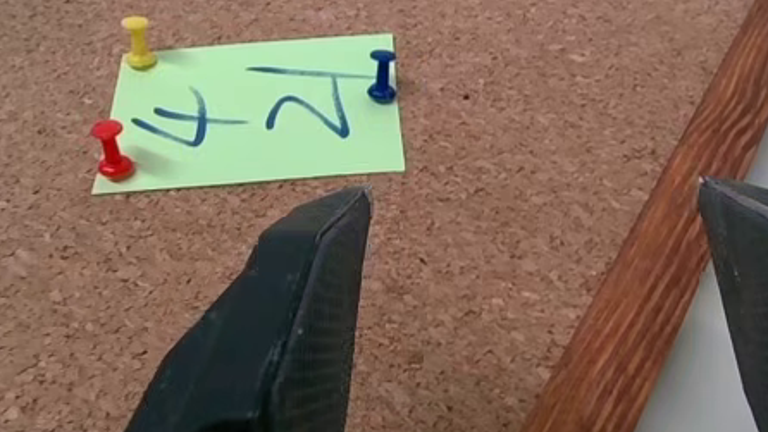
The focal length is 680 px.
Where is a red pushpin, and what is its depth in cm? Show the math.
Location: (117, 167)
Edges: (101, 120), (120, 180)
Size in the image = √((120 - 101)² + (180 - 120)²) = 63 px
Physical size ≈ 1.5 cm
Depth = focal length × physical size / size in the image = 680 × 1.5 / 63 = 16.2 cm
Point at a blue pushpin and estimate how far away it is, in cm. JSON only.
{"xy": [381, 92], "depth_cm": 18.1}
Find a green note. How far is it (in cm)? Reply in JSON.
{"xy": [250, 112], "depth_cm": 17.8}
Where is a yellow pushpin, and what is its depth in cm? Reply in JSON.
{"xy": [140, 57], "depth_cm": 18.6}
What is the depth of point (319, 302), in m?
0.075
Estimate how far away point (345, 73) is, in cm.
18.9
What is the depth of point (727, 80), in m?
0.190
